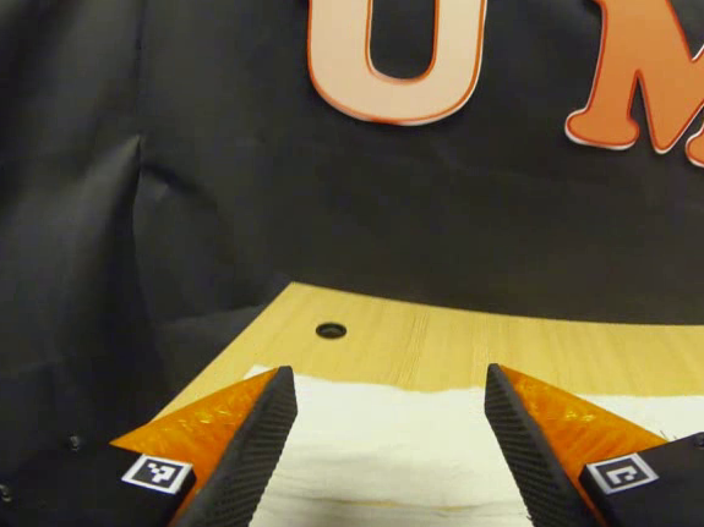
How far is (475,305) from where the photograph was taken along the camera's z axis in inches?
32.09

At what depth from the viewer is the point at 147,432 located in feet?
0.327

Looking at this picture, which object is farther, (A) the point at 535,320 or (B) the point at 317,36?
(A) the point at 535,320

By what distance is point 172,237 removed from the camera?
778 millimetres

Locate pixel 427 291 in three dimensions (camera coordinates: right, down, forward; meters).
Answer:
(0.162, 0.071, 0.832)

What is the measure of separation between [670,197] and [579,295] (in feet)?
0.971

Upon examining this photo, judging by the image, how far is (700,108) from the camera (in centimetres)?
40.4

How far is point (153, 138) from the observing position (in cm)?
69.1

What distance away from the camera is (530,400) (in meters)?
0.117

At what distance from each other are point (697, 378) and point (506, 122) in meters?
0.721

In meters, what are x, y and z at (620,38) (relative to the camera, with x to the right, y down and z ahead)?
(0.416, -0.387, 0.406)

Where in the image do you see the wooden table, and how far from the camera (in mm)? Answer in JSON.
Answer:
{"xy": [538, 340], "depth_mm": 725}

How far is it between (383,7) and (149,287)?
78.1 cm

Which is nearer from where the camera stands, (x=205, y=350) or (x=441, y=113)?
(x=441, y=113)

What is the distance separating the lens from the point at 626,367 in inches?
24.44

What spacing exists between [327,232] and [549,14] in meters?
0.642

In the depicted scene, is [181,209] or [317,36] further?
[181,209]

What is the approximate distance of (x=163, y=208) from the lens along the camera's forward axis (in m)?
0.748
